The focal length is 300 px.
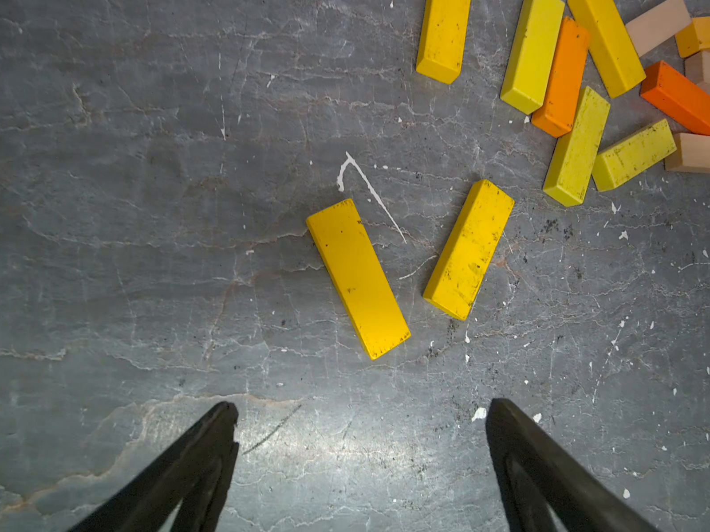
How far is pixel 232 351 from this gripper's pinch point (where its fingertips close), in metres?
0.108

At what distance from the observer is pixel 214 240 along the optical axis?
17.5 centimetres

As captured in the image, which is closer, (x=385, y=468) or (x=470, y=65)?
(x=385, y=468)

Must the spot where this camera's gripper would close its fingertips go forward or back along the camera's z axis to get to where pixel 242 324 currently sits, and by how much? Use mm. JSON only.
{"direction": "forward", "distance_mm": 81}

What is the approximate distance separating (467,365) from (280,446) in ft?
0.434

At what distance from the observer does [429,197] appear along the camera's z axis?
0.209 m

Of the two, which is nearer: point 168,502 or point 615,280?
point 168,502

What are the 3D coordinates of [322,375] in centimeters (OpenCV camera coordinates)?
(-2.0, 6.3, 18.8)

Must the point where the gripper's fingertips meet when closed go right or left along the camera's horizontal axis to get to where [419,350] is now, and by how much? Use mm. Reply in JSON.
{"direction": "right", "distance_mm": 41}

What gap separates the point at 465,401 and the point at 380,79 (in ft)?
0.723

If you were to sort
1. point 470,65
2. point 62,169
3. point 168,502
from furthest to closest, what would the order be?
1. point 470,65
2. point 62,169
3. point 168,502

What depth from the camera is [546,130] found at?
0.235 meters

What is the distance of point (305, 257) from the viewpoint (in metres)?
0.188

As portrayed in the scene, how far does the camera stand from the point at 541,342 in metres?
0.229

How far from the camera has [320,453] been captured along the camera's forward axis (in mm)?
187

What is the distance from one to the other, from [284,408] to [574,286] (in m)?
0.238

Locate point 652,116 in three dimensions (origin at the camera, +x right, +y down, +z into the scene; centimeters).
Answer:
(28.5, -13.4, 27.0)

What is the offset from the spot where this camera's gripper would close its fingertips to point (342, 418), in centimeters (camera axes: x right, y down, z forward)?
(-1.0, 4.3, 9.3)

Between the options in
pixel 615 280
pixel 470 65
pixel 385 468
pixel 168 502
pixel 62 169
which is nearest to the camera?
pixel 168 502

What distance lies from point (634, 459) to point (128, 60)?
0.454 meters

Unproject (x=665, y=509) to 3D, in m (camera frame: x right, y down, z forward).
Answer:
(0.268, 0.196, 0.256)

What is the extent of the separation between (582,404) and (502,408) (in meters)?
0.212

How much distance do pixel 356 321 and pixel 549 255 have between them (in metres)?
0.169

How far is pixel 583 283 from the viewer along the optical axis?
0.242 meters

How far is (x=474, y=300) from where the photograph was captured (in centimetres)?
21.6

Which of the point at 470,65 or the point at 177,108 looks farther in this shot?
the point at 470,65

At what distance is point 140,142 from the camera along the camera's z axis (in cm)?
16.7
